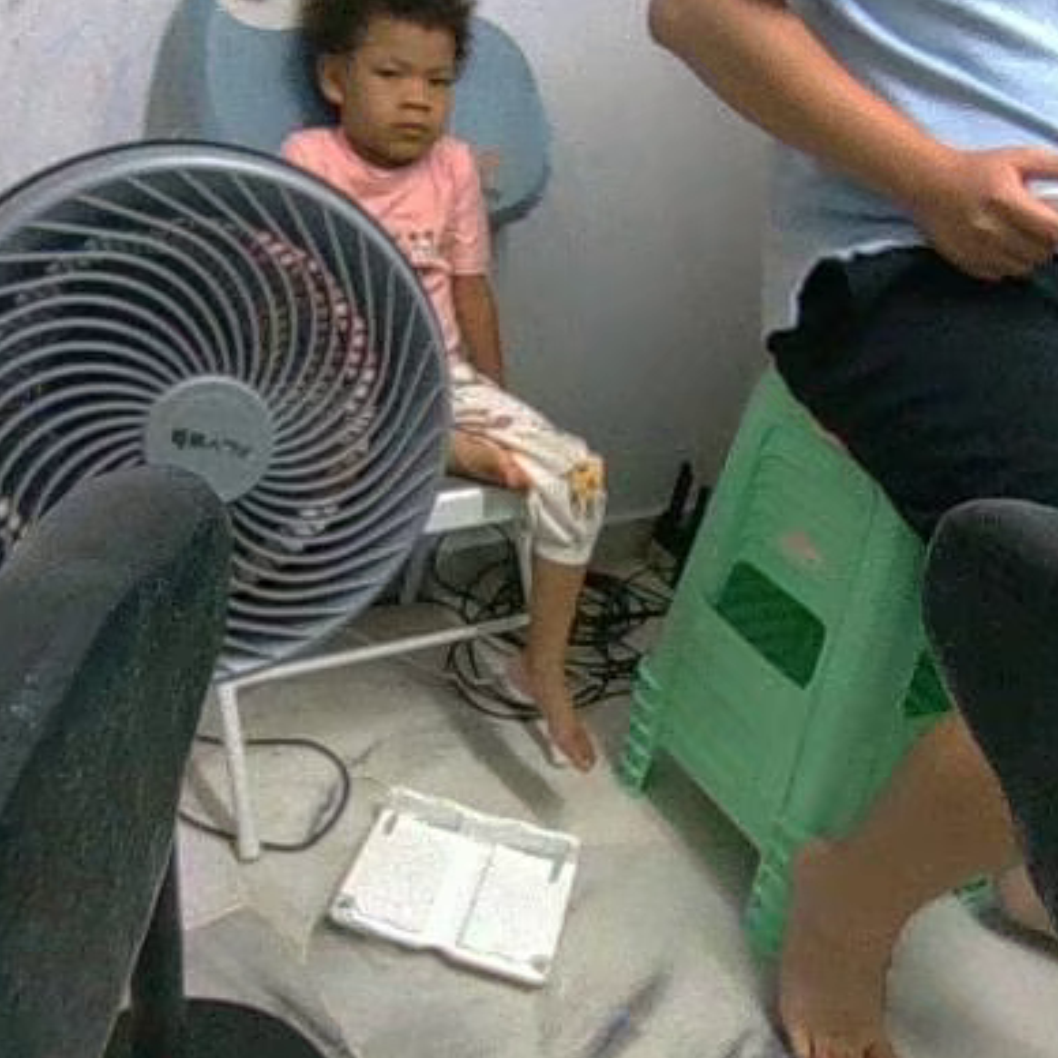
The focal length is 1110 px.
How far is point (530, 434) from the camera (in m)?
1.185
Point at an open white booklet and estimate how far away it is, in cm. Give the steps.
Pixel: (456, 884)
Edge pixels: (357, 849), (565, 917)
Span in the image = sqrt((565 - 357)^2 + (917 - 849)^2) = 219 px
True span ≈ 22.4 cm
Depth = focal length * true span / span in the image = 1110 * 22.4 / 219 = 113.5 cm
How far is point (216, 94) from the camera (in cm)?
116.8
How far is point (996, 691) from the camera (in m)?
0.093
